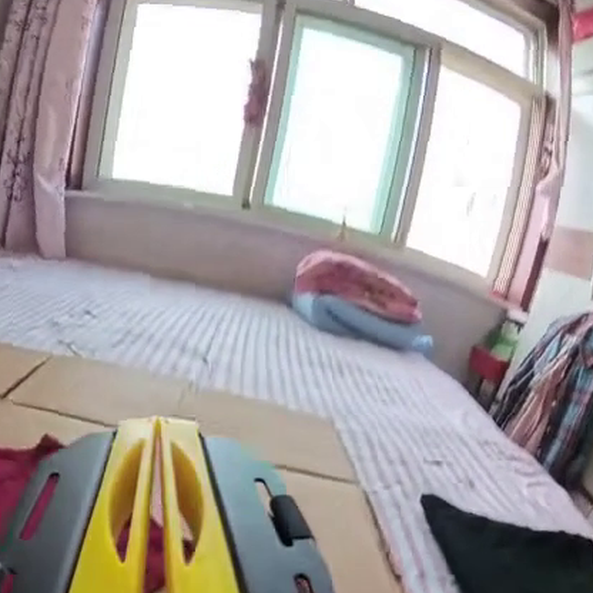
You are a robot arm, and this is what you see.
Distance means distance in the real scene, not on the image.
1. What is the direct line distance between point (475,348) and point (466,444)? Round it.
1.7 m
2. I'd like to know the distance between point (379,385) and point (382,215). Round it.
1.7 m
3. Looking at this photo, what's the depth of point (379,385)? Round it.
1.5 m
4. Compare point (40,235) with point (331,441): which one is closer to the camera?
Point (331,441)
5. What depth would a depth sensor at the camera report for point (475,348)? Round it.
2.7 m
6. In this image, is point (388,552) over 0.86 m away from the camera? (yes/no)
No
